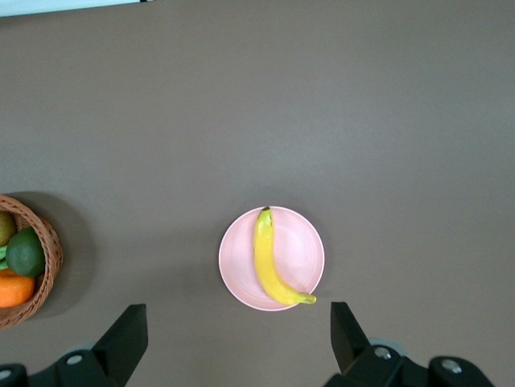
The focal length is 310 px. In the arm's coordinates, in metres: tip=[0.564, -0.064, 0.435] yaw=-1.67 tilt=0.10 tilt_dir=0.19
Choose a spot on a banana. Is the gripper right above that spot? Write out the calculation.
Banana: pixel (274, 285)
Spot straight below the gripper: (257, 222)
Gap right in the picture ≈ 0.030 m
Gap up in the picture ≈ -0.119 m
Picture right, in the arm's axes = (cos(yaw), sin(yaw)) = (cos(-1.67), sin(-1.67)) = (-0.099, -0.995)
Picture up, in the arm's axes = (-sin(yaw), cos(yaw)) = (0.995, -0.099)
Move = gap right × picture right + gap up × picture up = 0.030 × (-0.099, -0.995) + (-0.119) × (0.995, -0.099) = (-0.121, -0.018) m
Target = tip + move = (0.564, -0.064) + (-0.121, -0.018) = (0.443, -0.082) m
Distance to move = √((-0.121)² + (-0.018)²) = 0.122 m
Lined up (within 0.02 m)? 0.122 ≥ 0.02, so no
